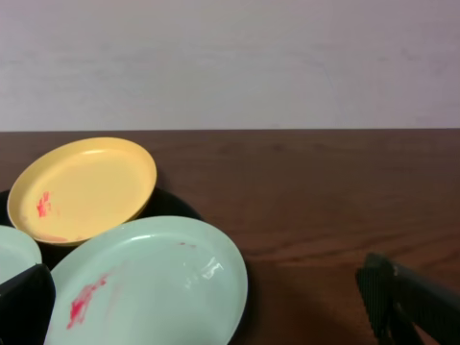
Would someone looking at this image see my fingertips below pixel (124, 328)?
No.

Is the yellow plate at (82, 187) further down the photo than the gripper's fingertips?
No.

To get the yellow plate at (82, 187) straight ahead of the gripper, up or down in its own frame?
down

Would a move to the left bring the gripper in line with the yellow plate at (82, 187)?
Yes.

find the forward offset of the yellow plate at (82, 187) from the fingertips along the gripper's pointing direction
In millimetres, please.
289

